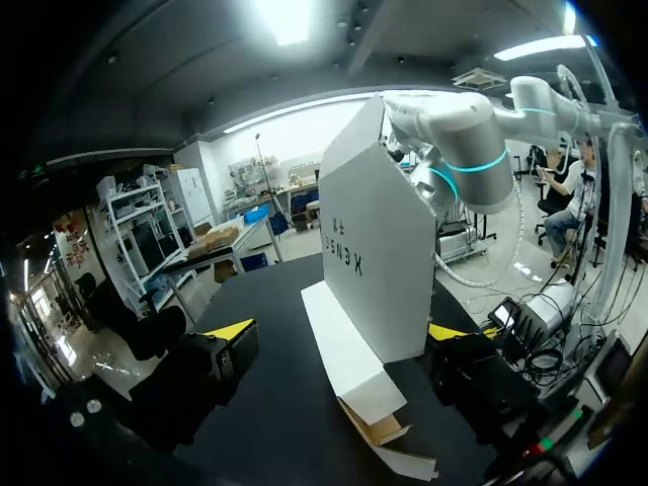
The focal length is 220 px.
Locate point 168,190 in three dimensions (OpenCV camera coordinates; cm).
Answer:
(-283.9, -102.6, 275.3)

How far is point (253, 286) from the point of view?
2.300 ft

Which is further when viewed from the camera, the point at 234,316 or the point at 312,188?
the point at 312,188

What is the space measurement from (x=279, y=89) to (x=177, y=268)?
3.972 meters

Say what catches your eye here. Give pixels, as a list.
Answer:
- partly folded cardboard box [380, 182]

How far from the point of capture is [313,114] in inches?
156.50

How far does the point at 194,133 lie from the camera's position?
344.8 centimetres

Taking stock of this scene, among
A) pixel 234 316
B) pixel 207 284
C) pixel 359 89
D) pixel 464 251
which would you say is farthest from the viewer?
pixel 359 89

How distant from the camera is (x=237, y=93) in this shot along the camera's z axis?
3.246 metres

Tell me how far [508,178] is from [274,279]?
0.693m

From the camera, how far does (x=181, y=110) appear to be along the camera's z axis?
2.922 meters

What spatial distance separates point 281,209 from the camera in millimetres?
4332

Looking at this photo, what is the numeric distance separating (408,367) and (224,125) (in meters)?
4.958

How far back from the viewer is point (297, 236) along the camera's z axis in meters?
3.727

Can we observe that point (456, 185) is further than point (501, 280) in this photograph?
No

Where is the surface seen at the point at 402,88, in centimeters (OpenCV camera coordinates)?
(149.0, -350.6, 345.6)

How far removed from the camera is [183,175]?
290.5 centimetres

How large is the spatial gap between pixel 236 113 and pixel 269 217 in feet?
7.967
